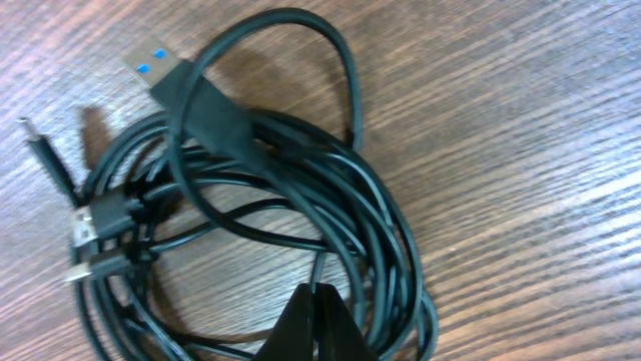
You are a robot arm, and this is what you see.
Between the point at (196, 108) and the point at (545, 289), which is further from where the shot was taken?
the point at (545, 289)

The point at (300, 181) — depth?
9.2 centimetres

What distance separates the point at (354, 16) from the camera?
9.5 centimetres

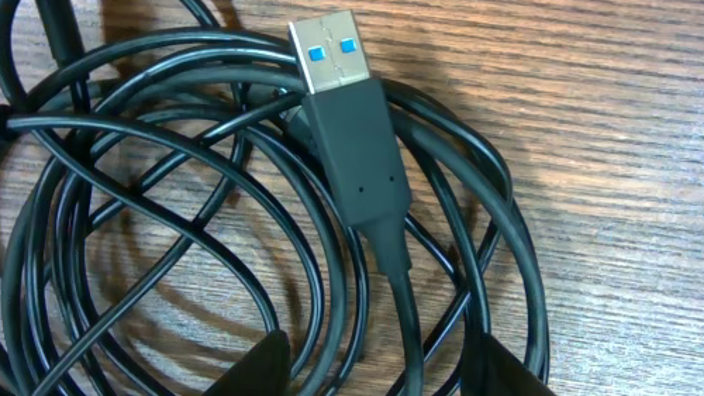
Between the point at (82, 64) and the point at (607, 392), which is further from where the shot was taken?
the point at (607, 392)

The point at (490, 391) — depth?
7.7 centimetres

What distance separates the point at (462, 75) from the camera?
10.5 centimetres

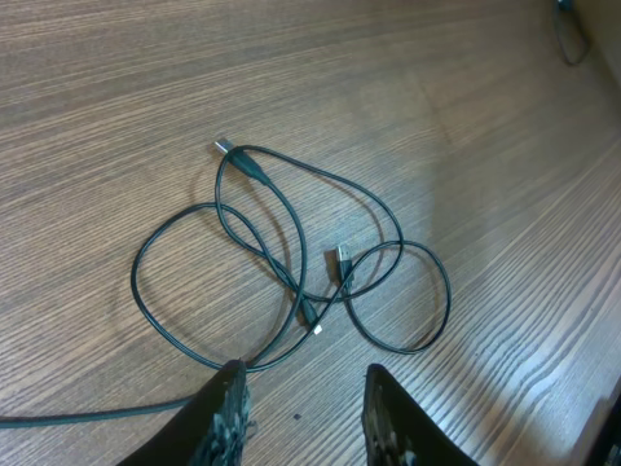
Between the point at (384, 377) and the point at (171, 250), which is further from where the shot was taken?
the point at (171, 250)

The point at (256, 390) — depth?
28.7 centimetres

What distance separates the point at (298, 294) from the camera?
31.1 centimetres

